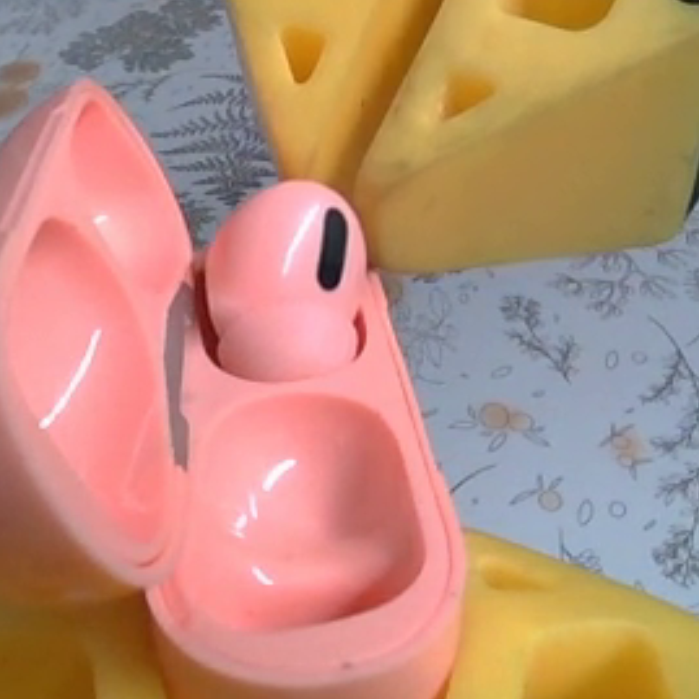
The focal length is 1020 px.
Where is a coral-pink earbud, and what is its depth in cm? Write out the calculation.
Pixel: (287, 268)
Edges: (273, 189), (300, 377)
Size in the image = √((300 - 273)² + (377 - 189)²) = 190 px
Actual size ≈ 1.8 cm
Distance from the camera = focal length × actual size / size in the image = 1020 × 1.8 / 190 = 9.7 cm
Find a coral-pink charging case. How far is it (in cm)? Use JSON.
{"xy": [107, 450], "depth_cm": 6.6}
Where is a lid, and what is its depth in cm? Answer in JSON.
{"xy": [27, 404], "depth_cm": 5.5}
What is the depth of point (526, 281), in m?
0.450
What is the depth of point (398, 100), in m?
0.098
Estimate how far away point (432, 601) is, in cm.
6.4
